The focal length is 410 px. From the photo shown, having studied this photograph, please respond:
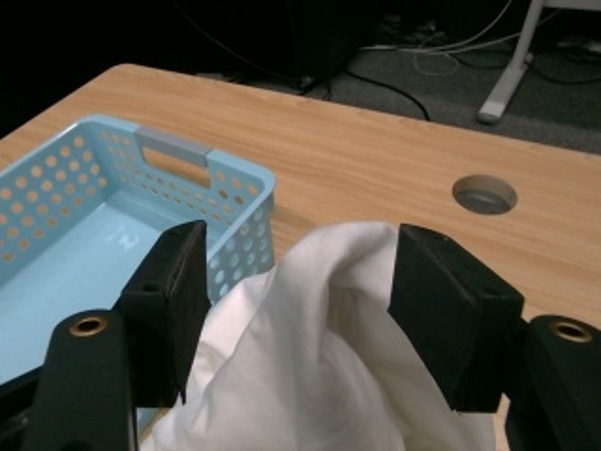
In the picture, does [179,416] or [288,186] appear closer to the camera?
[179,416]

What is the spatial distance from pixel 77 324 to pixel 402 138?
1.296 feet

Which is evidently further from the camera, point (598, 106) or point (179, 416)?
point (598, 106)

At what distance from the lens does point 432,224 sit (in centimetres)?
33.9

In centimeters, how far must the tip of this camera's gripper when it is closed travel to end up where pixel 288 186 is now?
27.3

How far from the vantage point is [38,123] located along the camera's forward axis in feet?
1.657

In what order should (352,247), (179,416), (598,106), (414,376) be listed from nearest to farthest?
(352,247)
(414,376)
(179,416)
(598,106)

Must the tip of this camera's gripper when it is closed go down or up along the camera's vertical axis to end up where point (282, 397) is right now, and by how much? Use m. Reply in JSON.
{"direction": "down", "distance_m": 0.058}

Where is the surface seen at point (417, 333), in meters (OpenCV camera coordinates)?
(0.025, 0.024, 0.092)

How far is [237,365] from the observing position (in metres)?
0.163

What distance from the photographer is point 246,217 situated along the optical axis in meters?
0.246

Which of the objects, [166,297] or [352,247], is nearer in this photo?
[166,297]

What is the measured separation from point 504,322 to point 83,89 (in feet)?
2.071

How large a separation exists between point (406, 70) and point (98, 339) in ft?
6.037

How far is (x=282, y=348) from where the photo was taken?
0.144m

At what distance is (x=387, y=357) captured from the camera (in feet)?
0.551

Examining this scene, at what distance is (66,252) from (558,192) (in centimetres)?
42.0

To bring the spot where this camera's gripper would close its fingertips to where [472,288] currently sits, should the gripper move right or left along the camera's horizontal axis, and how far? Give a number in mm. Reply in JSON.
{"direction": "right", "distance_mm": 31}

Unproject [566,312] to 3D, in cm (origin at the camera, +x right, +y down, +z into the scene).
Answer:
(17.1, 5.7, 28.0)

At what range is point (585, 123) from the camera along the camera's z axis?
55.90 inches

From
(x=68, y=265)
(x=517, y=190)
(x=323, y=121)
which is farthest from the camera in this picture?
(x=323, y=121)

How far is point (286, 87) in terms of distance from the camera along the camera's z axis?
1648mm

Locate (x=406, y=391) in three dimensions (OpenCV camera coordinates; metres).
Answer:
(0.045, 0.071, 0.179)

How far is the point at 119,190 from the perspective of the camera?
389 millimetres

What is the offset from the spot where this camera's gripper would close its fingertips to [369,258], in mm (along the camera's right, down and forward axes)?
(26, 5, 37)

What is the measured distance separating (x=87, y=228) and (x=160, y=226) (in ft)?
0.234

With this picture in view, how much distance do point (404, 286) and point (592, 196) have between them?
0.327 meters
